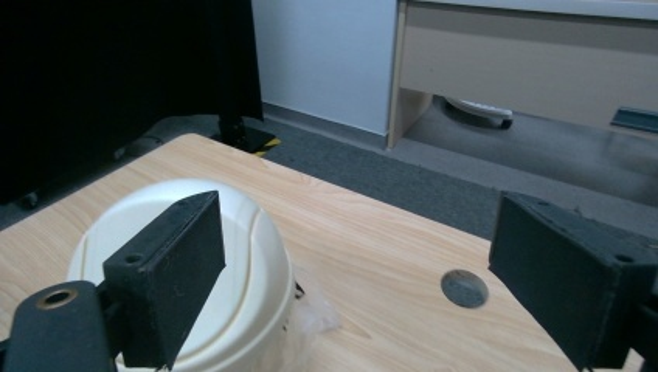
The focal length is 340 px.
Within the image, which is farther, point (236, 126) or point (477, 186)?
point (236, 126)

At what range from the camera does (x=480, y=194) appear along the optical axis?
4.609 feet

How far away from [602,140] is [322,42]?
1.49 m

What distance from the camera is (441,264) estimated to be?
0.39 metres

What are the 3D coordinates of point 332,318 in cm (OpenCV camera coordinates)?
(0.5, 13.4, 34.0)

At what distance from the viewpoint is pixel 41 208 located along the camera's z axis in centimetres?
137.2

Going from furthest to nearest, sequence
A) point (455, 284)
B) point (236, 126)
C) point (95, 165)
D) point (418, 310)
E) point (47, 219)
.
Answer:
point (236, 126) > point (95, 165) > point (47, 219) > point (455, 284) > point (418, 310)

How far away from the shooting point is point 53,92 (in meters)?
1.22

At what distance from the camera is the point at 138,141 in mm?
1758

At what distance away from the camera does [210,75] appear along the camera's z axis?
1695 millimetres

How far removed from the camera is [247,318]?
183 mm

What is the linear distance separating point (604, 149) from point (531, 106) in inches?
27.93

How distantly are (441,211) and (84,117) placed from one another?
4.807 feet

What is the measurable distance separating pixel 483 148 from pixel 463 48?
0.59 m

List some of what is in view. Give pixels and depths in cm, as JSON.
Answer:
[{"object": "dark round plug", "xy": [464, 287], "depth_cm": 36.9}, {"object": "cream domed swing lid", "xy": [233, 272], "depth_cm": 18.7}]

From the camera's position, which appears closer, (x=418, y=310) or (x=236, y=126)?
(x=418, y=310)

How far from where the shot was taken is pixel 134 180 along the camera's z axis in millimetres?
537

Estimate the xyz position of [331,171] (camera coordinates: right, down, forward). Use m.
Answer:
(0.014, -0.067, 1.568)
